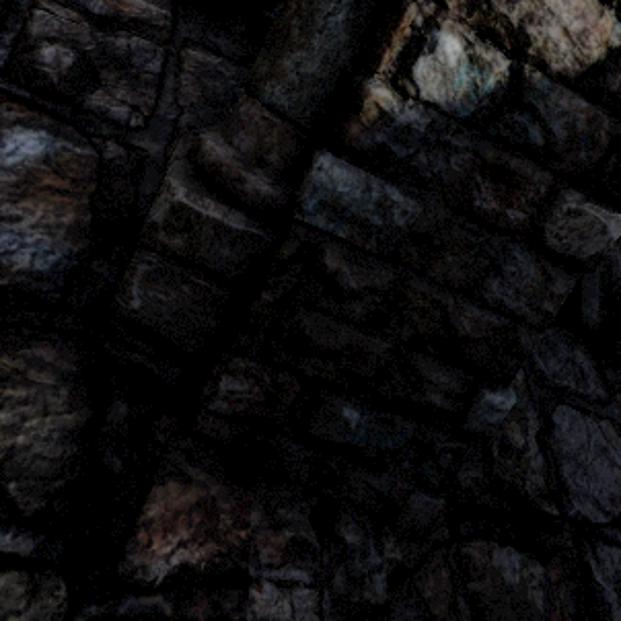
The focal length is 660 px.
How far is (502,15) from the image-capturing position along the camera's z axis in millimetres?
2379

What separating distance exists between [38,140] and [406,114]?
79.7 inches

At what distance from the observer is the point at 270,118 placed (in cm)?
286

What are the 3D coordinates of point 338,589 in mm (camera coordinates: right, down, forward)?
(139, 1233, 3139)

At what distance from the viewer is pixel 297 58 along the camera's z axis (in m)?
2.75

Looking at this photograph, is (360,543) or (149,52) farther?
(149,52)

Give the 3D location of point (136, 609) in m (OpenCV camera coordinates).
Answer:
(-0.64, 1.10, 2.68)

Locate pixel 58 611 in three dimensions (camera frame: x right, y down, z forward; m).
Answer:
(-0.88, 1.05, 2.54)

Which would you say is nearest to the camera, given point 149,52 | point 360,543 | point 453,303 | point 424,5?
point 424,5

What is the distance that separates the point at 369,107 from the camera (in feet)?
8.19

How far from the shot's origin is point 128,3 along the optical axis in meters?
4.38

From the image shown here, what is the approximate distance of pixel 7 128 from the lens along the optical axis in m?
3.38

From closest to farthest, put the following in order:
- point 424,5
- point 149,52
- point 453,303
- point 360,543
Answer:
point 424,5 → point 453,303 → point 360,543 → point 149,52

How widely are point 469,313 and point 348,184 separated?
0.84 m

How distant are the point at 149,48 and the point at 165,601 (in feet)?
10.8

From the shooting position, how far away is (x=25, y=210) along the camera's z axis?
3.21 meters

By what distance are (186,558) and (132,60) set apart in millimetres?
2958

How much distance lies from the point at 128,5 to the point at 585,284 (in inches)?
157

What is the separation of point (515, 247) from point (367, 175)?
752 mm

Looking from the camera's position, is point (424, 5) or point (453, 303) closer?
point (424, 5)

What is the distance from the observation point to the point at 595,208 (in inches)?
108

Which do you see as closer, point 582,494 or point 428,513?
point 428,513

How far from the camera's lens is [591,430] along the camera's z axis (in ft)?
15.7
